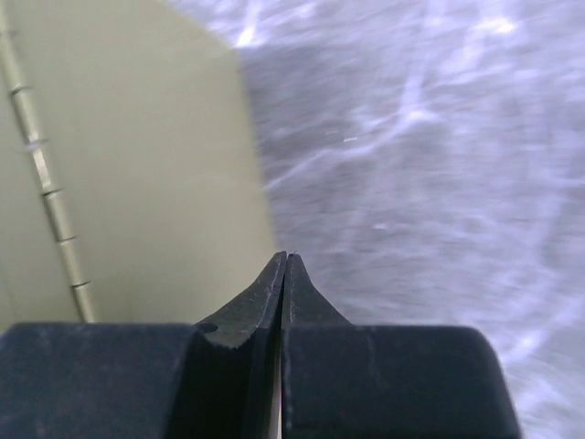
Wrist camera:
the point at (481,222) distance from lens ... 23.6 cm.
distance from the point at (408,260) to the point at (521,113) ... 11.6 cm.
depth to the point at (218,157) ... 19.4 cm.
